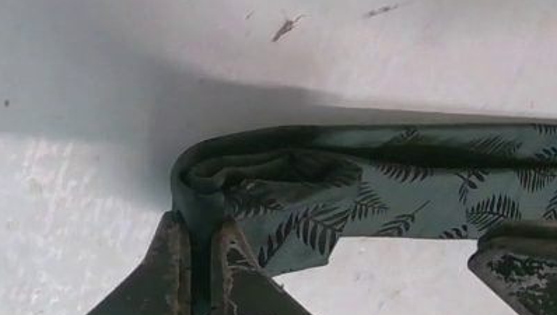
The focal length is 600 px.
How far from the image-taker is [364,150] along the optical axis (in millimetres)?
201

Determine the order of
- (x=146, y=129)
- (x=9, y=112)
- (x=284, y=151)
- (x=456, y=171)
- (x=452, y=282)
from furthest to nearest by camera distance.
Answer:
(x=452, y=282)
(x=456, y=171)
(x=284, y=151)
(x=146, y=129)
(x=9, y=112)

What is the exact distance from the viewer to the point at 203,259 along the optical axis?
11.8 cm

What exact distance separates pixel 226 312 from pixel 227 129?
0.299 ft

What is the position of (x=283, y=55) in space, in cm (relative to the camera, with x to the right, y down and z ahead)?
(0.1, -2.8, 16.7)

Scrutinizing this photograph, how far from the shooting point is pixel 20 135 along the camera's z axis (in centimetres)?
14.0

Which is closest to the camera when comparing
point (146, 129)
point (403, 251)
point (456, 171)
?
point (146, 129)

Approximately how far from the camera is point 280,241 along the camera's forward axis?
0.17 m

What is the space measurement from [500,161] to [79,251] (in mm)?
163

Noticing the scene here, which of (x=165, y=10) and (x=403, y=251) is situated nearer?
(x=165, y=10)

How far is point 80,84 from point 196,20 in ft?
0.11

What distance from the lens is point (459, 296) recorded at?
11.73 inches

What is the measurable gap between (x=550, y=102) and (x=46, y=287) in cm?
19.8

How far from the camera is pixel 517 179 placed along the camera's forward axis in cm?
24.4

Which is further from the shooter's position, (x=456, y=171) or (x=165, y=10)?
(x=456, y=171)

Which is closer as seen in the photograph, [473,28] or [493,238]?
[493,238]

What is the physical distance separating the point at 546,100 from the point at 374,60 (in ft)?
0.31

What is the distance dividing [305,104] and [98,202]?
0.07 meters

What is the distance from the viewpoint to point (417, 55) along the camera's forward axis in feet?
0.64

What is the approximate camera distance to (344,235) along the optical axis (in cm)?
21.5

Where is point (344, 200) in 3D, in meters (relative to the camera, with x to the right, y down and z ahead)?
(0.019, 0.013, 0.179)

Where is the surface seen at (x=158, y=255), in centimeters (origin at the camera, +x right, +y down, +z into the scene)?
(-2.3, 1.8, 11.1)

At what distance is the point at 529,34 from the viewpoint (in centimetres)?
21.6
